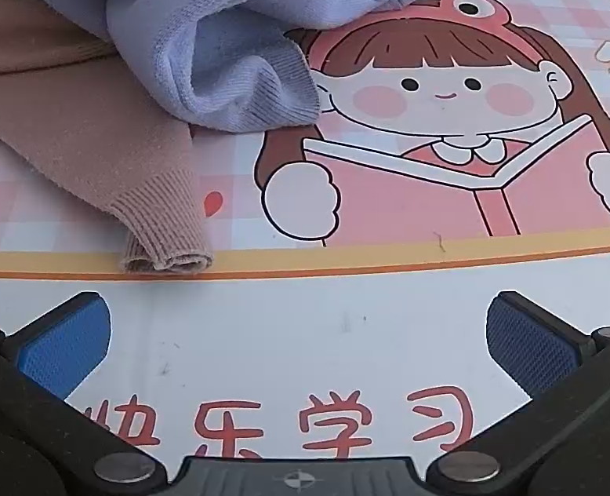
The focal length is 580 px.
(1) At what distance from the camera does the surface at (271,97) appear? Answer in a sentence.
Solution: The z-distance from the camera to the surface at (271,97) is 27.2cm.
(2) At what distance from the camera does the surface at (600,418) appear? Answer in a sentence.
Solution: The z-distance from the camera to the surface at (600,418) is 6.8cm.
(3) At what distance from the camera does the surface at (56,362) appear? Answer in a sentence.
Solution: The z-distance from the camera to the surface at (56,362) is 9.7cm.
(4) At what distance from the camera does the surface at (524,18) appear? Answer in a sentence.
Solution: The z-distance from the camera to the surface at (524,18) is 35.9cm.
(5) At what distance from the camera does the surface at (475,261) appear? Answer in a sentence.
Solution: The z-distance from the camera to the surface at (475,261) is 24.2cm.
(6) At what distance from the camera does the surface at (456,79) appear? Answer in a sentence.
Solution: The z-distance from the camera to the surface at (456,79) is 31.4cm.
